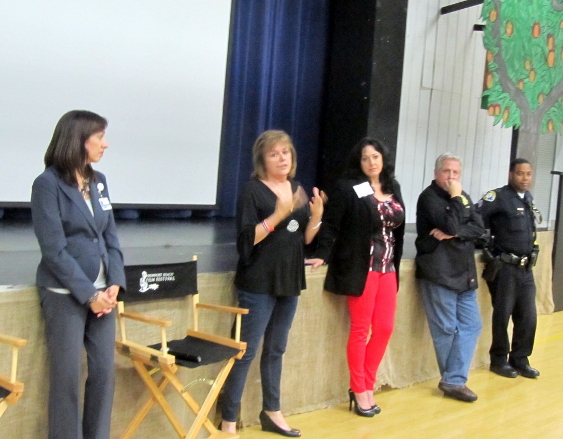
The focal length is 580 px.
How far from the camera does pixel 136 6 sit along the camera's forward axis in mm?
4074

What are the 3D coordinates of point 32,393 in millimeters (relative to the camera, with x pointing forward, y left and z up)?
(2086, 887, -621)

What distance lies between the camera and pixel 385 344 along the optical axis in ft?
9.89

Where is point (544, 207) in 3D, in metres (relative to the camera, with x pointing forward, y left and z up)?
(6.50, -2.92, 0.13)

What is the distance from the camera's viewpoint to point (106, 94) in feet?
13.3

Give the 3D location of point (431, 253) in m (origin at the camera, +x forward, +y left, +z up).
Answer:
(3.33, -0.85, -0.19)

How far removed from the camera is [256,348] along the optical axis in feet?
8.32

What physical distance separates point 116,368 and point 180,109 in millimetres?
2545

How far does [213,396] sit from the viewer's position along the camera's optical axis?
227cm

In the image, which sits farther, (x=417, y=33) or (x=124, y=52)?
(x=417, y=33)

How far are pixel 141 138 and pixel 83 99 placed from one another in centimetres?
50

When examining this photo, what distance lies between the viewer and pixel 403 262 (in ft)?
11.2

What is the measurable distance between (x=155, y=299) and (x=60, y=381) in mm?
570

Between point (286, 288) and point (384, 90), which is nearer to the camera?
point (286, 288)

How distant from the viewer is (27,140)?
3.71 meters

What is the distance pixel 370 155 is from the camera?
2.88m

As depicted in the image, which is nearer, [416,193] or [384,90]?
[384,90]

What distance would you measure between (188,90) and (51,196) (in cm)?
278

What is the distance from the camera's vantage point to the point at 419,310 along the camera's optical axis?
11.7 ft

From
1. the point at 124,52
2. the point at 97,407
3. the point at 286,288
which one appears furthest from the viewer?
the point at 124,52

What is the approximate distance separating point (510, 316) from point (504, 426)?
1319 millimetres

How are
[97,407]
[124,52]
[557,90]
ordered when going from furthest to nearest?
[557,90] → [124,52] → [97,407]

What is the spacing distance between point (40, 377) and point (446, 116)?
204 inches
